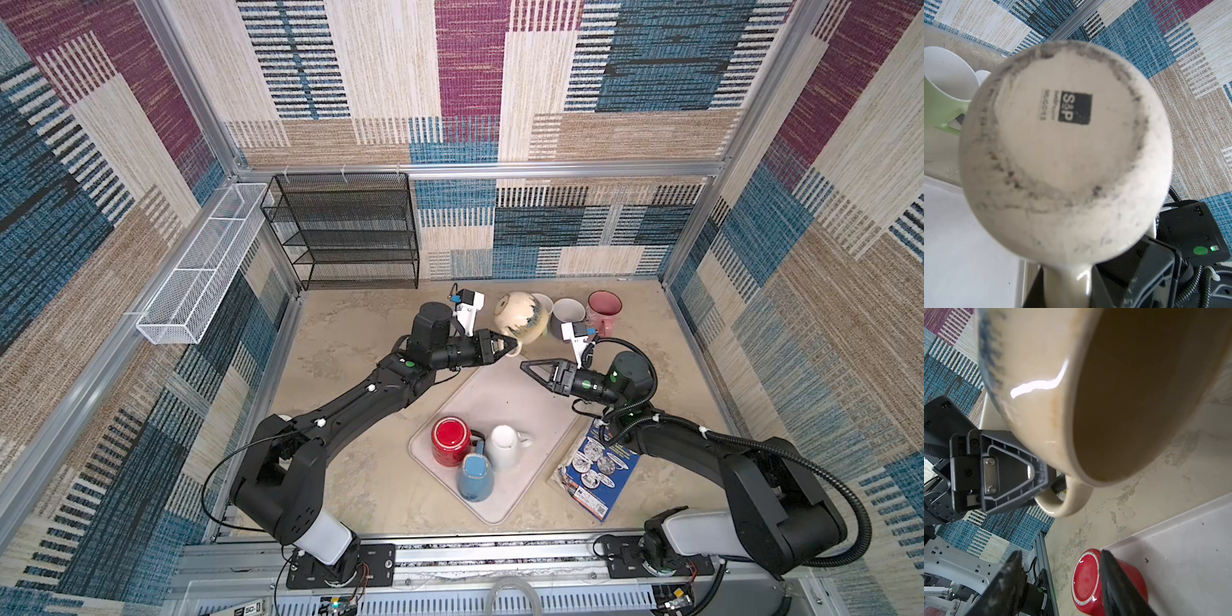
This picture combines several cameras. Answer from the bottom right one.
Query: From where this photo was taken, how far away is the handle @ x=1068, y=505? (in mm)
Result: 94 millimetres
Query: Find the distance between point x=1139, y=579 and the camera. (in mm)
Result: 286 millimetres
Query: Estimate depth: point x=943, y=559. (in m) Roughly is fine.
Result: 0.37 metres
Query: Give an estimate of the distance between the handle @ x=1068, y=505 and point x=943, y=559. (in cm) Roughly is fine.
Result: 45 centimetres
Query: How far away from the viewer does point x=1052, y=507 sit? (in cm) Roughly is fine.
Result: 10 centimetres
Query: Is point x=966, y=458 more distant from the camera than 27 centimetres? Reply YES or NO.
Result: NO
